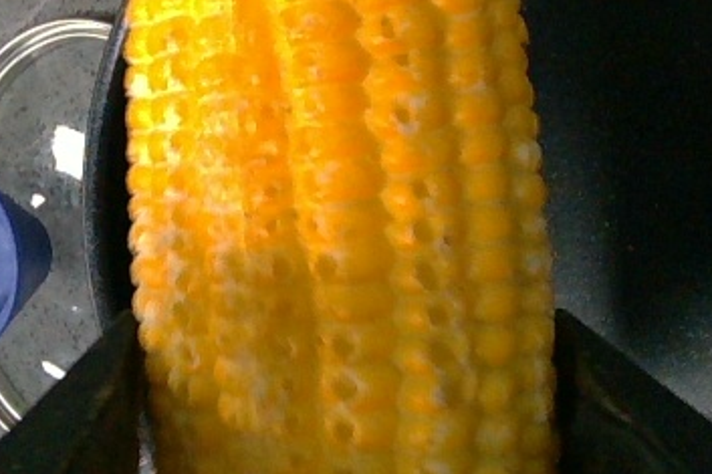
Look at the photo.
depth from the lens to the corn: 0.078 meters.
